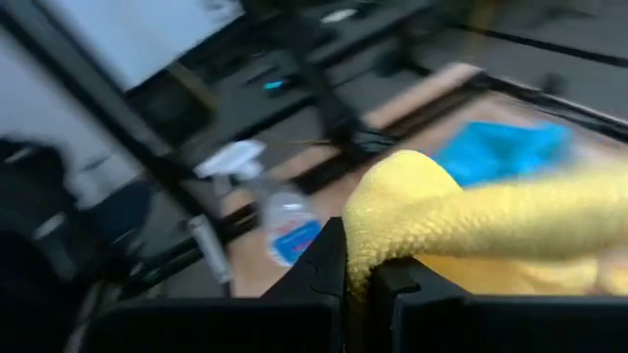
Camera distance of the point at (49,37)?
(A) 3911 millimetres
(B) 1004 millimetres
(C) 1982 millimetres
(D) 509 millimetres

(D) 509 millimetres

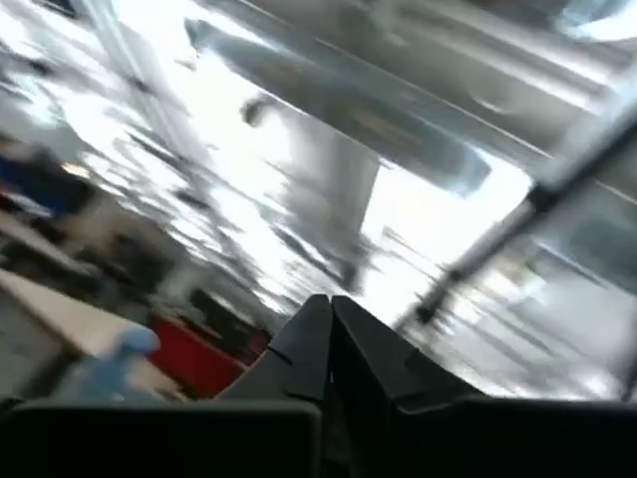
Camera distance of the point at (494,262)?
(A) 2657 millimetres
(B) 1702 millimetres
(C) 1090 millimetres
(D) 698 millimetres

(A) 2657 millimetres

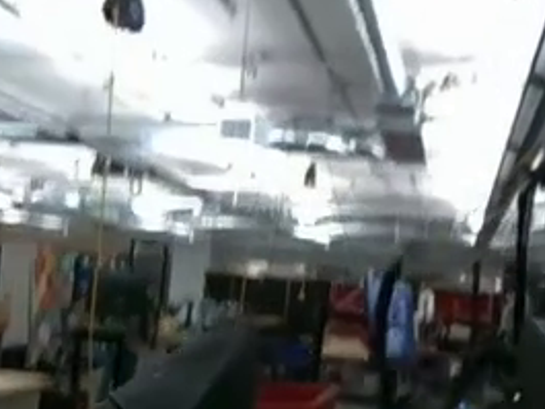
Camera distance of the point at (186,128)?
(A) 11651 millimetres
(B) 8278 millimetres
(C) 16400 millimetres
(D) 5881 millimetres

(D) 5881 millimetres

